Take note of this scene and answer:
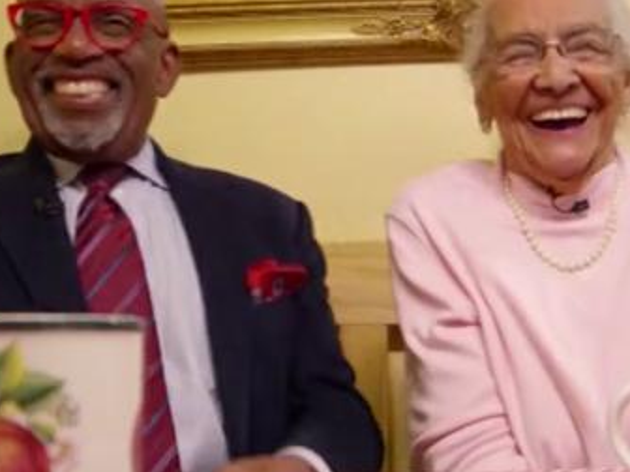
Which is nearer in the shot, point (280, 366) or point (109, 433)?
point (109, 433)

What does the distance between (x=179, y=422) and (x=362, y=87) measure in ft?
2.04

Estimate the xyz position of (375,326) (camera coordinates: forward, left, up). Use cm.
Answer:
(153, -9, -13)

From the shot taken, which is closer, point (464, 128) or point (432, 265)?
point (432, 265)

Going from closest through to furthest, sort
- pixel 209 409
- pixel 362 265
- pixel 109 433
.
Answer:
pixel 109 433 < pixel 209 409 < pixel 362 265

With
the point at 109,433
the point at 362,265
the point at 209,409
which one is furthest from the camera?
the point at 362,265

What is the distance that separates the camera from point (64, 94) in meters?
1.30

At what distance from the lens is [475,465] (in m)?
1.09

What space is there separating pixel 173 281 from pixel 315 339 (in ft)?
0.63

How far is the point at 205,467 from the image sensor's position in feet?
3.93

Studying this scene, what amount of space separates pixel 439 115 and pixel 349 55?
16cm

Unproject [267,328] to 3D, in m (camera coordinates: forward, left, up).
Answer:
(1.27, 0.06, -0.11)

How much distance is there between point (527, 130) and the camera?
1324mm

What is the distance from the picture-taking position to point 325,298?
4.44 ft

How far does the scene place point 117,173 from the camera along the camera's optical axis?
4.36 ft

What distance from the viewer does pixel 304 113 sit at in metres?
1.58

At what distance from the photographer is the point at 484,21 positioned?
4.53 feet

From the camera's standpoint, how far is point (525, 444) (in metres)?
1.19

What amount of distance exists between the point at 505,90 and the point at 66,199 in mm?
571

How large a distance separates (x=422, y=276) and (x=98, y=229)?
15.8 inches

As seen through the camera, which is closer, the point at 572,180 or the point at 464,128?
the point at 572,180

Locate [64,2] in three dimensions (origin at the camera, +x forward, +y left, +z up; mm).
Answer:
(1319, 317, 296)

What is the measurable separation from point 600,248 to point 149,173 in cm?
58
